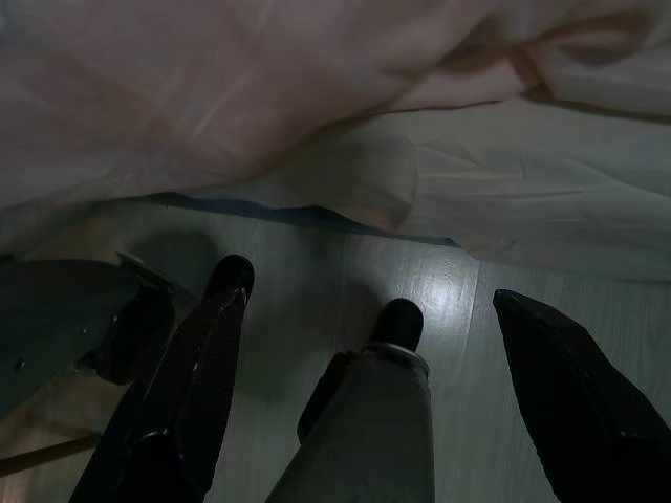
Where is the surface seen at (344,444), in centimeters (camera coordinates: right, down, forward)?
(0.3, 8.6, 18.4)

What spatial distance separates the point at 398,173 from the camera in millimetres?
238

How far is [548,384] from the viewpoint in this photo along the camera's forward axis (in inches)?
3.28

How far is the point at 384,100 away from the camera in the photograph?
0.529ft

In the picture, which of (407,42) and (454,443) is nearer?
(407,42)

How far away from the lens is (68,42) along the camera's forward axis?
0.417 feet

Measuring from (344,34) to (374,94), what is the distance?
3.0 centimetres

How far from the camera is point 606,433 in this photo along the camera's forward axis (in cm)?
6.6

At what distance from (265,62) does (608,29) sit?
109 mm

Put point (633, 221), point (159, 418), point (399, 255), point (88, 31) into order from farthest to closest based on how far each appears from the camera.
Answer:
point (399, 255) → point (633, 221) → point (88, 31) → point (159, 418)

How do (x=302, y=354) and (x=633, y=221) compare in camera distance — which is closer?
(x=633, y=221)

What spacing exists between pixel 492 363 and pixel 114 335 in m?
0.510

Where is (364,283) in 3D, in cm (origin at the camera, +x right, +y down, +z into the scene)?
(4.1, 5.4, 64.5)

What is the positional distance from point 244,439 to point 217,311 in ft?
2.216

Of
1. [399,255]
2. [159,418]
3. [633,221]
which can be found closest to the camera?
[159,418]

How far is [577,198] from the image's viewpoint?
0.765 ft

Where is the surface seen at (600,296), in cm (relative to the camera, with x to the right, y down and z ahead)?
(37.5, 6.9, 60.7)

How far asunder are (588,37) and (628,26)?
11mm

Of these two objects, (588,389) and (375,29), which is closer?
(588,389)

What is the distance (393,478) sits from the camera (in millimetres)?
172

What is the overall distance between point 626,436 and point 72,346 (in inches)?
12.71

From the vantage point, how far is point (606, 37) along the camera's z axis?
137 millimetres

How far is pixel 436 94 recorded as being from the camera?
0.611ft
